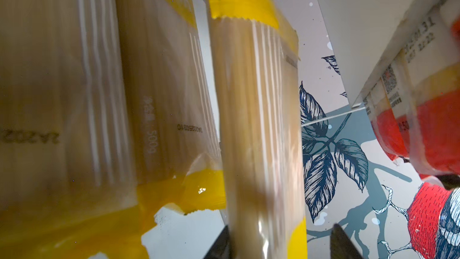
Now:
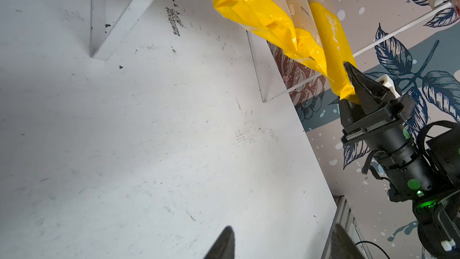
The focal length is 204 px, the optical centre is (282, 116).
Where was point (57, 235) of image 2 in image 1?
out of view
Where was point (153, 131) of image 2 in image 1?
out of view
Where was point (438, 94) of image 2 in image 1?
[347, 161]
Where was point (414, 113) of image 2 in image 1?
[326, 175]
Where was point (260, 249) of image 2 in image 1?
out of view
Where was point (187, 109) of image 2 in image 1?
out of view
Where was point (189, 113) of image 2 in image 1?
out of view
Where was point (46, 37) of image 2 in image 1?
out of view
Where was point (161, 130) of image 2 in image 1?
out of view
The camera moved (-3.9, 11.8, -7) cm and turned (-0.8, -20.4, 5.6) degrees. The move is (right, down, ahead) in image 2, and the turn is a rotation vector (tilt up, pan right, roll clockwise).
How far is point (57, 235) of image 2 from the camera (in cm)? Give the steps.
Match in image 1: out of view, so can't triangulate
Estimated depth ~ 15.3 cm
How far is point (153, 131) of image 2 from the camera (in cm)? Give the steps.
Match in image 1: out of view, so can't triangulate
Estimated depth ~ 23.6 cm
